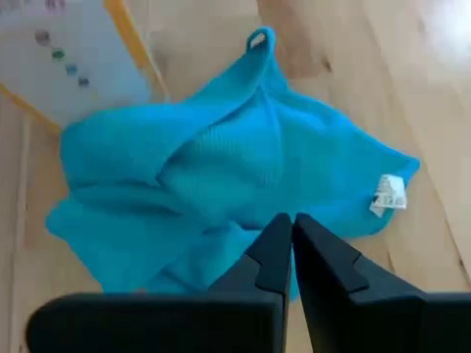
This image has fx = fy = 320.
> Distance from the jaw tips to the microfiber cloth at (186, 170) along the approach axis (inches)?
3 inches
